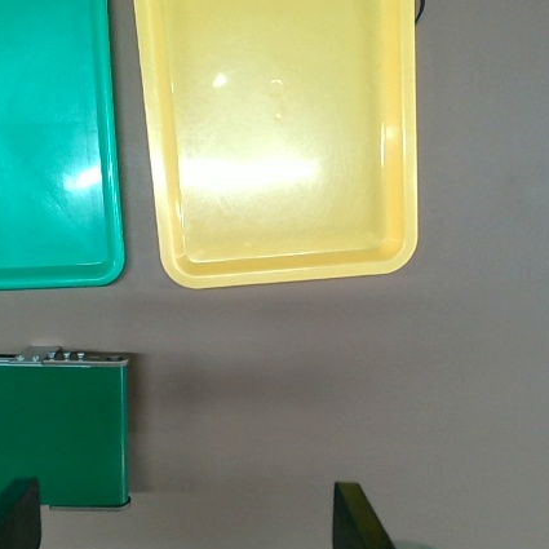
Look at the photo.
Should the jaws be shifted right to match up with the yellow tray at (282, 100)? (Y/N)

Y

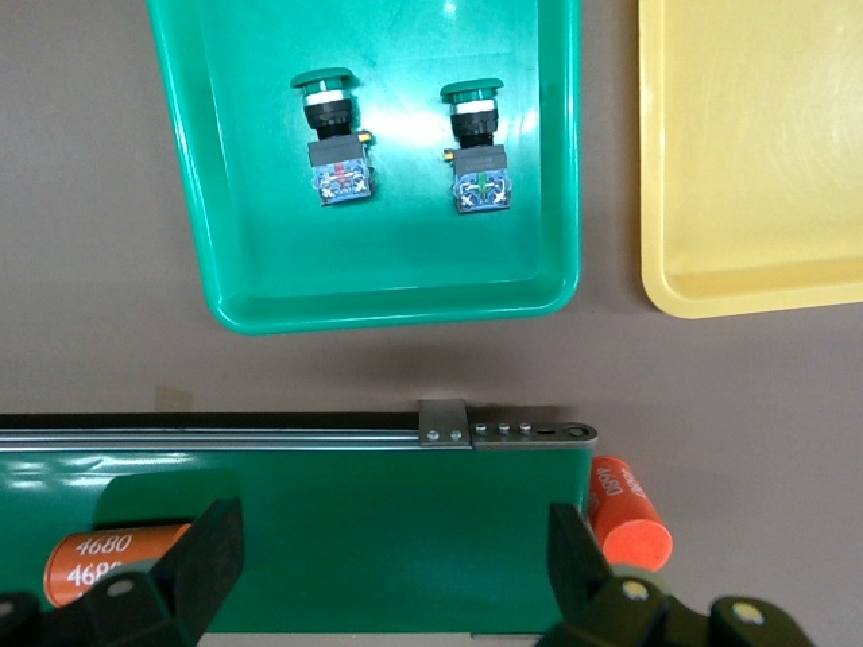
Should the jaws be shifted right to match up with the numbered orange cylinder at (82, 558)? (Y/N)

N

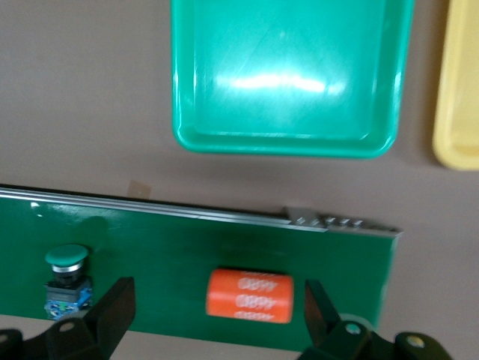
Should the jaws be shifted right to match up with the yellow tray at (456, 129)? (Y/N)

Y

